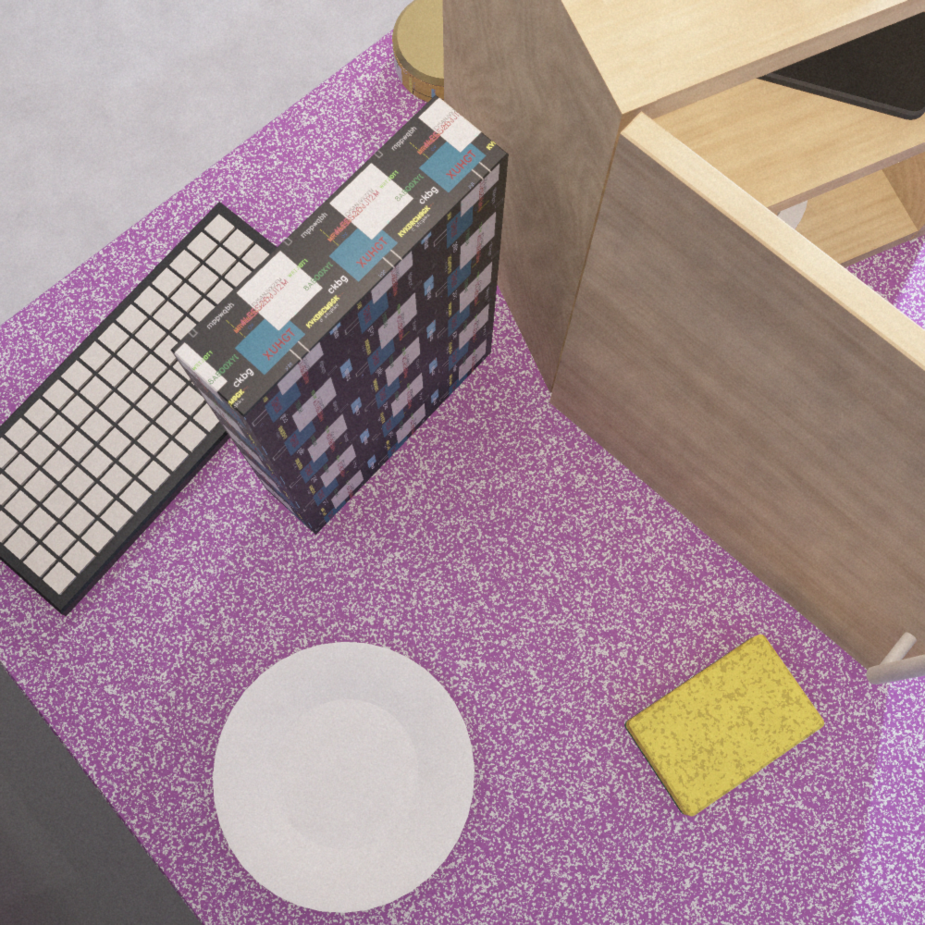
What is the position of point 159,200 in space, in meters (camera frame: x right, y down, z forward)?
(-0.457, -0.396, 1.727)

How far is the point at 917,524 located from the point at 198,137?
1.445m

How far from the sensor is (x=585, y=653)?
2.621 feet

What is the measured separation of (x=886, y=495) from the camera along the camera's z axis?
0.565 meters

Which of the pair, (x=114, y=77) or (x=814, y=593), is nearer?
(x=814, y=593)

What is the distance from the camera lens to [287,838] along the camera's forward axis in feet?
2.490

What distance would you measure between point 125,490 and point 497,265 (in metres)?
0.314

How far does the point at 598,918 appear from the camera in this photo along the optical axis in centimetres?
75.5

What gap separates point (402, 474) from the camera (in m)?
0.831

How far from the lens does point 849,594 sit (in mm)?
706

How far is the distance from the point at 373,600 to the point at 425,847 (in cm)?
17.0

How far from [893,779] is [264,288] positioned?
0.540 meters

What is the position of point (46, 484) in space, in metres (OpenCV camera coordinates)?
(-0.294, 0.015, 0.809)

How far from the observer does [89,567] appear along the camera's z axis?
79.8 cm

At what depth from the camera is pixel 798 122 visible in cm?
68.5

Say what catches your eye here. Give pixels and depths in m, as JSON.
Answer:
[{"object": "plate", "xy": [343, 777], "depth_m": 0.773}, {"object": "keyboard", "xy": [117, 422], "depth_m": 0.825}]

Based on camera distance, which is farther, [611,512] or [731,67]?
[611,512]

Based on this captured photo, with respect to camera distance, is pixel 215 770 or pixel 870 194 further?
pixel 870 194
